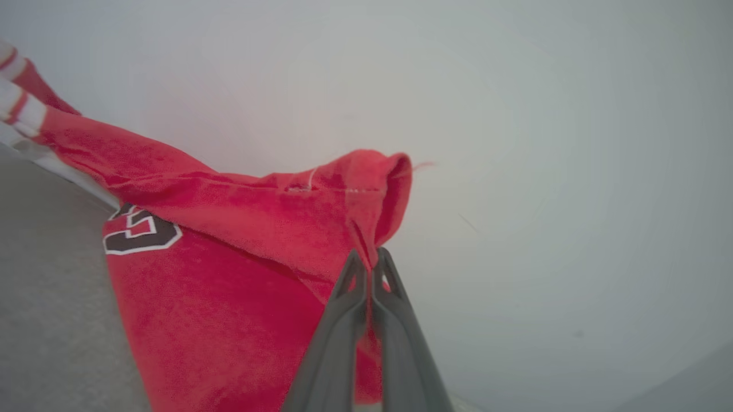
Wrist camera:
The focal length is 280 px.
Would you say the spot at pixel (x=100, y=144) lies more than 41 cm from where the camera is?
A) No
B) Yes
A) No
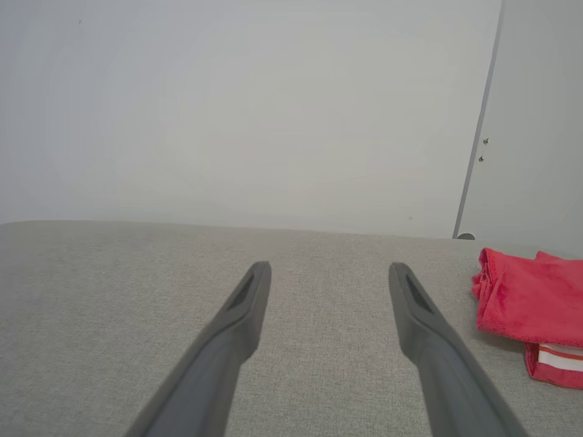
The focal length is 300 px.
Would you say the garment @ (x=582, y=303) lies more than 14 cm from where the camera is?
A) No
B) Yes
B) Yes
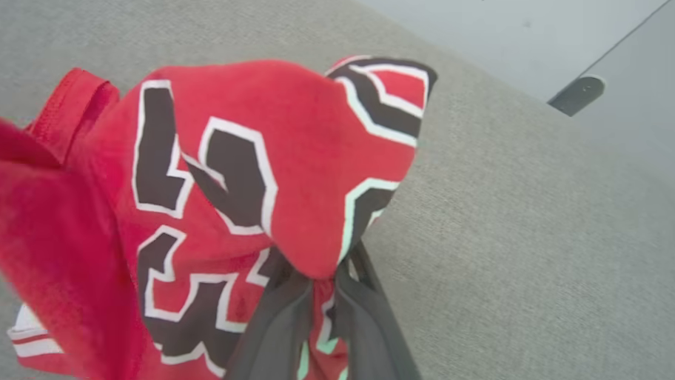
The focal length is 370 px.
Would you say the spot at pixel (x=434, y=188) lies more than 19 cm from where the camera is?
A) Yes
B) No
A) Yes
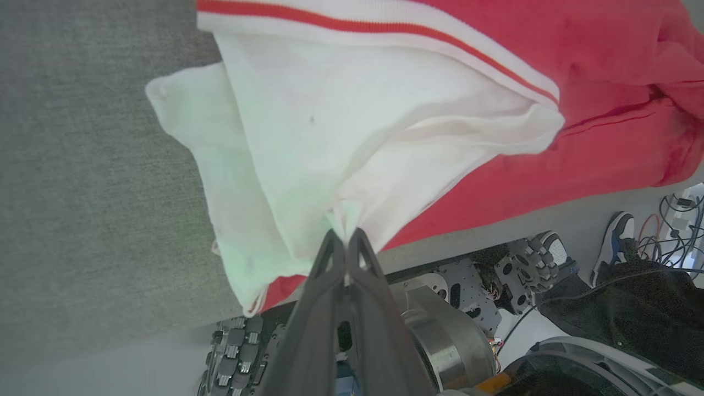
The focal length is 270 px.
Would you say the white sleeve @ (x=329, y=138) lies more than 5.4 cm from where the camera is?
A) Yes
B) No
A) Yes
